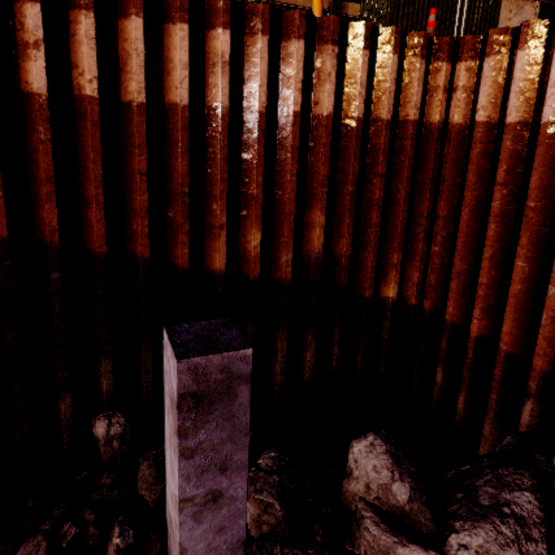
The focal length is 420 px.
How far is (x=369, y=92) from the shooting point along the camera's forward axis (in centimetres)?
585

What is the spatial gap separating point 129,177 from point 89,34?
157 centimetres

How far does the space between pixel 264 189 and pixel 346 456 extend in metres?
3.71

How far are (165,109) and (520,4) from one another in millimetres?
30541

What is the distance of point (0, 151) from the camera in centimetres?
423

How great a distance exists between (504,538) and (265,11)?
19.7ft

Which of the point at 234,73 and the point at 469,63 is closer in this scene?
the point at 234,73

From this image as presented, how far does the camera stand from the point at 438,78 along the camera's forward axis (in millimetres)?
6128

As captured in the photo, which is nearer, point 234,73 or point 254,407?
point 234,73

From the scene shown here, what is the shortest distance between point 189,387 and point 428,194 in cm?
515

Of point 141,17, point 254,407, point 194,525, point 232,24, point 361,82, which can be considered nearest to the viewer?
point 194,525

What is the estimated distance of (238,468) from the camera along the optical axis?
12.1 feet

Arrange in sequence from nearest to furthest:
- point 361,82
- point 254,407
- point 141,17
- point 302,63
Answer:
point 141,17 < point 302,63 < point 361,82 < point 254,407

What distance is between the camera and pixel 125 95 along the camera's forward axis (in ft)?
15.0

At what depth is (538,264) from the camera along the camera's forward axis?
5.48 metres

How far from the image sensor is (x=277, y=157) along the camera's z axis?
560cm

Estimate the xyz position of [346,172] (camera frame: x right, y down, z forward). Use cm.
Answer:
(101, -158, 602)

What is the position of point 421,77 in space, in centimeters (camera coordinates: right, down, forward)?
(214, -299, 595)

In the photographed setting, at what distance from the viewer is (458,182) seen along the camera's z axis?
648cm

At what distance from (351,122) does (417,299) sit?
3.30 metres

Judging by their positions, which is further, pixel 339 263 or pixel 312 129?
pixel 339 263

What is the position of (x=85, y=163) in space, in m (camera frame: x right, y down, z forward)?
(-2.22, -1.33, 4.63)

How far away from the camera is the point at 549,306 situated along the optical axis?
209 inches
